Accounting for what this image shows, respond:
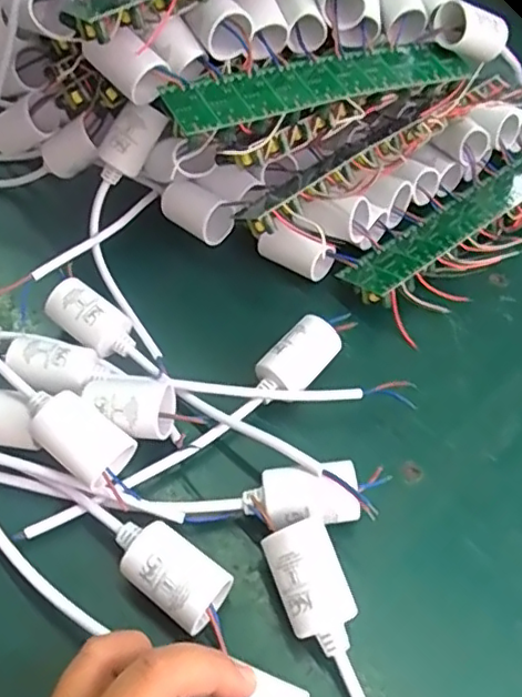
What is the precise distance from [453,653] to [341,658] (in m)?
0.052

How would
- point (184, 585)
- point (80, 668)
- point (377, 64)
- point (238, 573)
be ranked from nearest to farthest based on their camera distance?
point (80, 668) → point (184, 585) → point (238, 573) → point (377, 64)

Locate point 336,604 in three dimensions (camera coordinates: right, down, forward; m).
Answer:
(0.032, 0.107, 0.278)

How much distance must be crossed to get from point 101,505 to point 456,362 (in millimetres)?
213

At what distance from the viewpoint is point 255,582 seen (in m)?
0.303

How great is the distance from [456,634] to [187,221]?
0.900ft

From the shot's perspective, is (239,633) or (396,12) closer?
(239,633)

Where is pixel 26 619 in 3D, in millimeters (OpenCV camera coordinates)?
(-103, 119, 285)

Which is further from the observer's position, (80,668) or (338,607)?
(338,607)

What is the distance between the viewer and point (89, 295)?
14.14 inches

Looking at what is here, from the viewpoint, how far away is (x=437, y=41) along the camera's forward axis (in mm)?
408

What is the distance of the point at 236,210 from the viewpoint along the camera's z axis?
0.396 metres

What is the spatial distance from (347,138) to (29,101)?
20.7 centimetres

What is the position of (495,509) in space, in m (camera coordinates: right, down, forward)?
(0.116, 0.079, 0.328)

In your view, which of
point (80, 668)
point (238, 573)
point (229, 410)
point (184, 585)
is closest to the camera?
point (80, 668)

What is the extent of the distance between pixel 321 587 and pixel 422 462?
0.097 m

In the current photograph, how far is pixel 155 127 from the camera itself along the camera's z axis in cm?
37.6

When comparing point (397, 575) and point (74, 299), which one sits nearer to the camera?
point (397, 575)

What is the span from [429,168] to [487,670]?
0.296 m

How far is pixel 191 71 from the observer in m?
0.353

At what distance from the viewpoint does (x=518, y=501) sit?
331 mm

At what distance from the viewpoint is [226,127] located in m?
0.334

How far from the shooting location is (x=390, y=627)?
0.963 feet
